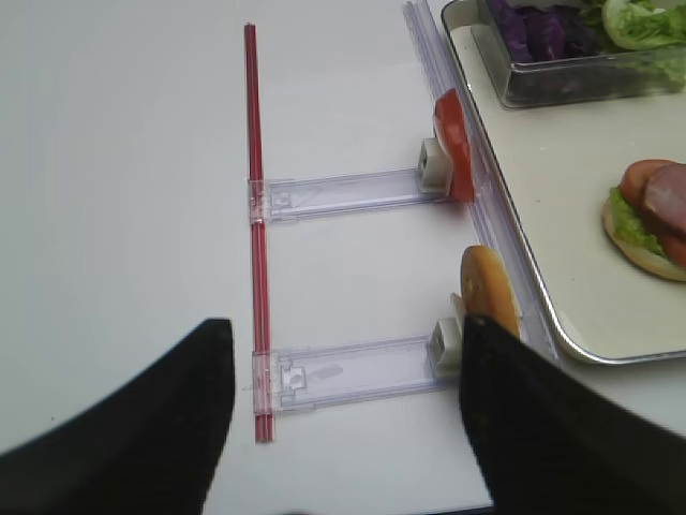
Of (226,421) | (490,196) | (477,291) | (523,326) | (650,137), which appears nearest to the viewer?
(226,421)

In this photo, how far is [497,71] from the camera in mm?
455

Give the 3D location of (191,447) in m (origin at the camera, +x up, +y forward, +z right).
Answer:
(-0.038, 0.093, -0.027)

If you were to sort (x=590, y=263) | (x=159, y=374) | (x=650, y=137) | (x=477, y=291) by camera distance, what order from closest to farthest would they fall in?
(x=159, y=374) → (x=477, y=291) → (x=590, y=263) → (x=650, y=137)

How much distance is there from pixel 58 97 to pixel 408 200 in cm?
33.0

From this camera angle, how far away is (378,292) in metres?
0.363

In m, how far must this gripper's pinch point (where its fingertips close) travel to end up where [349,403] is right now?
0.215

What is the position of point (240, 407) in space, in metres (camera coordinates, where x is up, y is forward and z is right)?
(-0.106, 0.323, -0.063)

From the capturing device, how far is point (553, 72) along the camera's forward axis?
0.426m

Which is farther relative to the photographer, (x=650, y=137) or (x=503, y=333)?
(x=650, y=137)

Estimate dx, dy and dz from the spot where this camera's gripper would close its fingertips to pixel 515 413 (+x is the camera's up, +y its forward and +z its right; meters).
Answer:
(-0.002, -0.033, 0.027)

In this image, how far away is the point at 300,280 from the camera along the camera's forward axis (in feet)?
1.213

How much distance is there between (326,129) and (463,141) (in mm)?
135

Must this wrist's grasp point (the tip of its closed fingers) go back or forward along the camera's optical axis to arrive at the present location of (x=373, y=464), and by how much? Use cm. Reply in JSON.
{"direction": "forward", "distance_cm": 18.2}

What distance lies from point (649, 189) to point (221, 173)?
0.313m

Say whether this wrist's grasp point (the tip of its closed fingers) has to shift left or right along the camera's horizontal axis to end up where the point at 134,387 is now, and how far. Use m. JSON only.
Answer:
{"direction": "left", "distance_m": 0.035}

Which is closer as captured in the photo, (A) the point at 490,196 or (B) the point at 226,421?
(B) the point at 226,421

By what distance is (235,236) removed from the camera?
39.1 centimetres

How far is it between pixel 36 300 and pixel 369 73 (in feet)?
1.075

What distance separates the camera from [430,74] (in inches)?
18.97

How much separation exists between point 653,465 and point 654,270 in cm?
34.4

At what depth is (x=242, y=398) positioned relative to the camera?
0.325 meters

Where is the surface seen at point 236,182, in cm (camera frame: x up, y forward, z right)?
(4.0, 41.9, -8.6)

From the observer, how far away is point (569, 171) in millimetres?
416

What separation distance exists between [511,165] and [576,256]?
0.090 meters

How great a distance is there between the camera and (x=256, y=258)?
380mm

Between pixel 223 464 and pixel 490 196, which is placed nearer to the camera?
pixel 223 464
